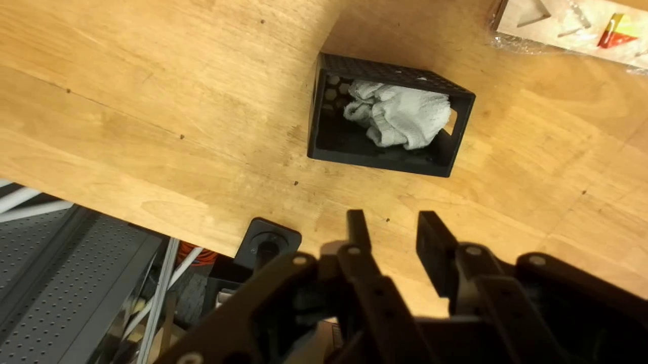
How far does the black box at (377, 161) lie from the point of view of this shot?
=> 14.0 inches
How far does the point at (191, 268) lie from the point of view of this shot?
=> 63.7 inches
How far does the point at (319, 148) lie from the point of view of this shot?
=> 13.9 inches
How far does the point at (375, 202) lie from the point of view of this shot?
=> 20.0 inches
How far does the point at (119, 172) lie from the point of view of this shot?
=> 18.8 inches
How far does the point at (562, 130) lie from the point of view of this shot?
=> 18.5 inches
